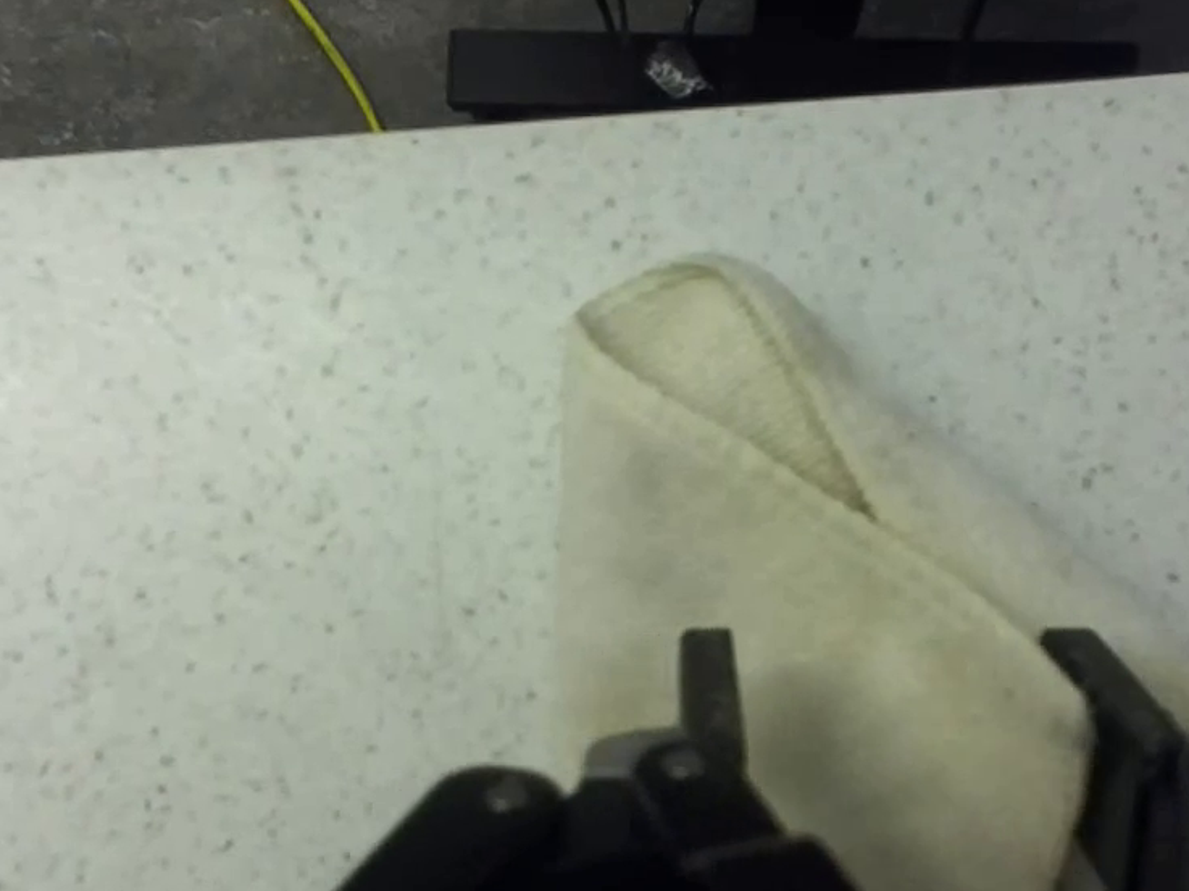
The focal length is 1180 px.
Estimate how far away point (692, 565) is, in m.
0.182
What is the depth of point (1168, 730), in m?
0.134
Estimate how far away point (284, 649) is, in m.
0.205
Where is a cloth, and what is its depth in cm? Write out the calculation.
Position in the image: (778, 515)
Edge pixels: (563, 429), (1087, 874)
Size in the image = √((1087 − 563)² + (874 − 429)²) = 687 px
True size ≈ 10.2 cm
Distance = focal length × true size / size in the image = 1180 × 10.2 / 687 = 17.5 cm
